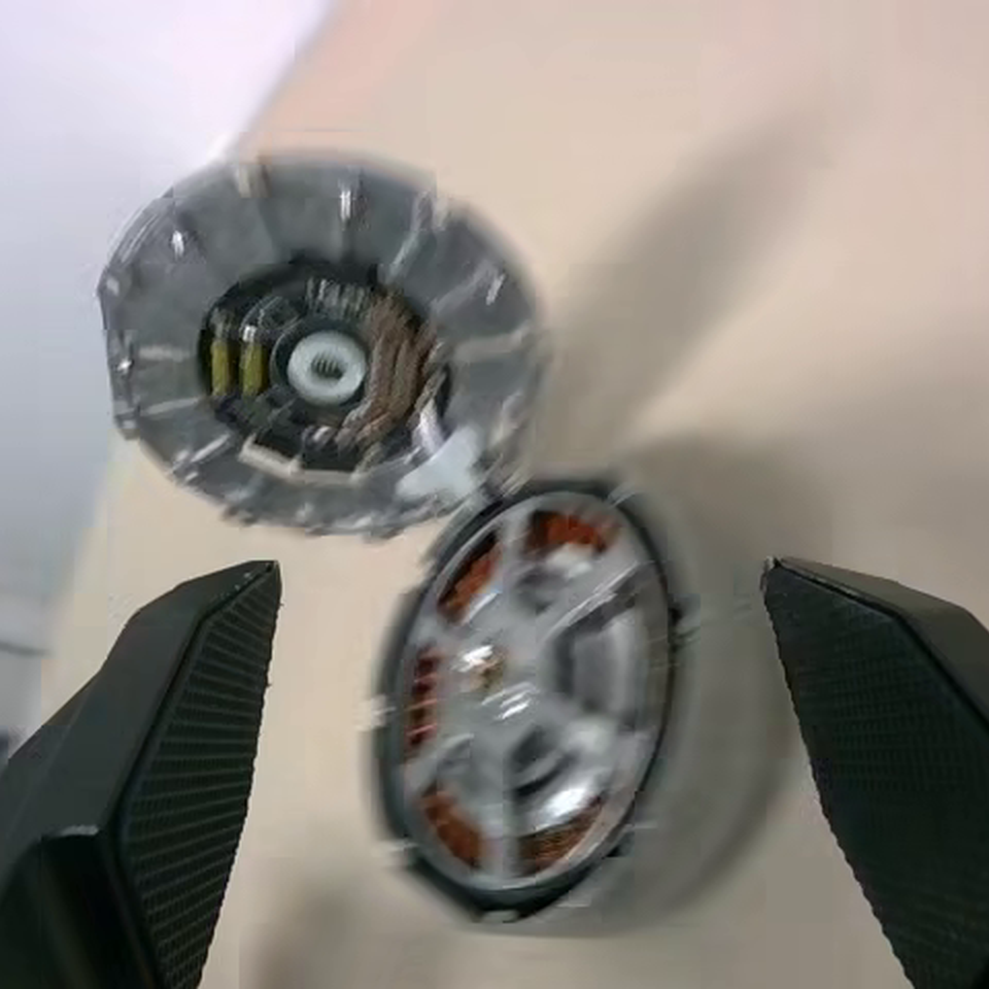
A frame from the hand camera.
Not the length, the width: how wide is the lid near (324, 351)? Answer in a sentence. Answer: A grasp on the lid near (324, 351) requires a jaw opening of about 8.6 centimeters.
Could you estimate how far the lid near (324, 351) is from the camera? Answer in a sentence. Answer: The camera sees the lid near (324, 351) at a depth of 17.0 centimeters.
